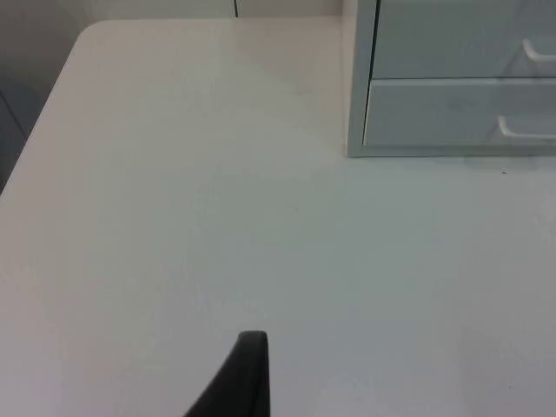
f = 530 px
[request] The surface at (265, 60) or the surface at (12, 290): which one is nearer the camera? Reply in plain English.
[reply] The nearer one is the surface at (12, 290).
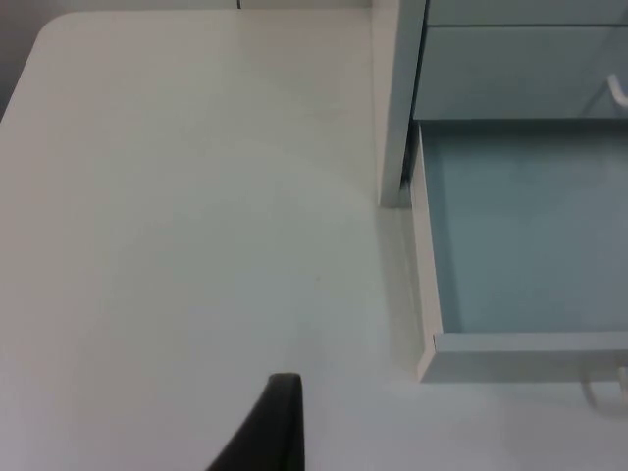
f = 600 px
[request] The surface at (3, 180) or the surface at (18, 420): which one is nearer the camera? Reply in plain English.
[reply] The nearer one is the surface at (18, 420).
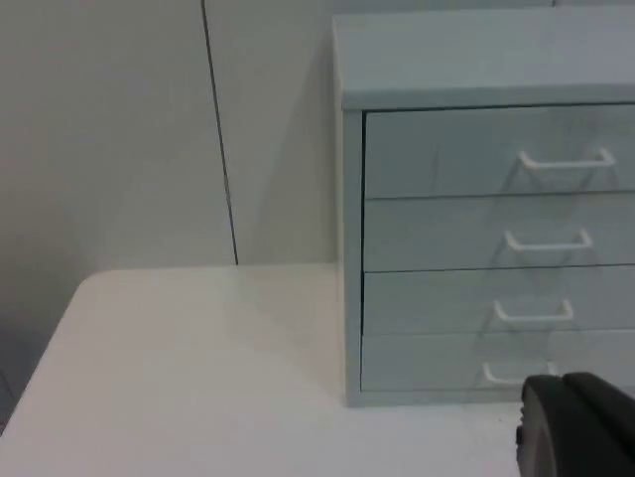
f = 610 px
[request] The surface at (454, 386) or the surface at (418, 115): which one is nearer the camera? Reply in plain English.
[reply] The nearer one is the surface at (418, 115).
